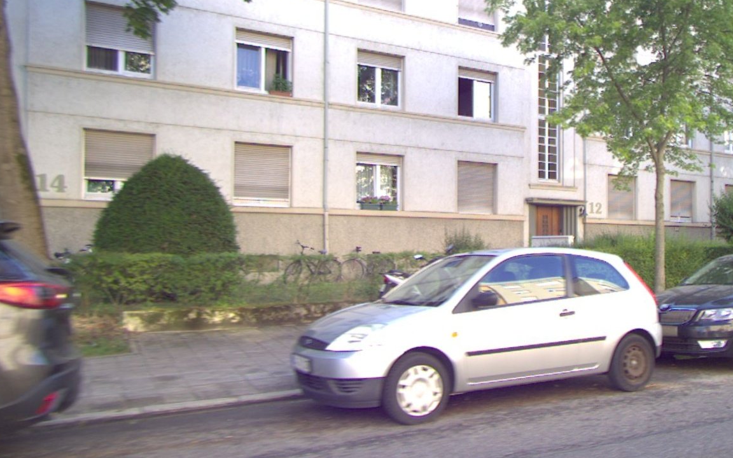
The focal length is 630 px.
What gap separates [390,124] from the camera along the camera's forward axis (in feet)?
64.0

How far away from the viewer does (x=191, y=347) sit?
9343 mm

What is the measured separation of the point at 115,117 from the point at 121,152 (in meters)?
0.83

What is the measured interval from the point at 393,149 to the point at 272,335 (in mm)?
10366

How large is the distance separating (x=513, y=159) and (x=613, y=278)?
51.7ft

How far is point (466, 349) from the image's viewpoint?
538 centimetres

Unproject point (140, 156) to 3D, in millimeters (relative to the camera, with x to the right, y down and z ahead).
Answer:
(-5700, -1778, 16857)

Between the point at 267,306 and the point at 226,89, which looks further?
the point at 226,89

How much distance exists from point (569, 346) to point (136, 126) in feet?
45.3

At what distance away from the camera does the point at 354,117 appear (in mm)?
19059

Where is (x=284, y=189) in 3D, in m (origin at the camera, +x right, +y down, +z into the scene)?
(-2.28, -1.07, 18.33)

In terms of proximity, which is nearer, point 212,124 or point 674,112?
point 674,112

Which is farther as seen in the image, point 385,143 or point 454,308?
point 385,143

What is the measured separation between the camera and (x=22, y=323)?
13.6 feet

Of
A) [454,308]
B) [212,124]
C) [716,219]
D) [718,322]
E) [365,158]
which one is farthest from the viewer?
[716,219]

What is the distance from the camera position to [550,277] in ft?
24.5

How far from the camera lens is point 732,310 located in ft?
22.9

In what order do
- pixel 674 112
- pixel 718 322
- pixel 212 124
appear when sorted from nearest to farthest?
1. pixel 718 322
2. pixel 674 112
3. pixel 212 124

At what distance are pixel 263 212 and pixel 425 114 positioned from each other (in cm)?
608

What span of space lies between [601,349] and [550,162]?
1925 cm

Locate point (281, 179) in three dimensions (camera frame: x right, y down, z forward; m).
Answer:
(-2.37, -1.35, 18.32)

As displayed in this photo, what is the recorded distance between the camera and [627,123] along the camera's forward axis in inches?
590

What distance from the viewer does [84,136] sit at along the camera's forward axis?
16361 mm
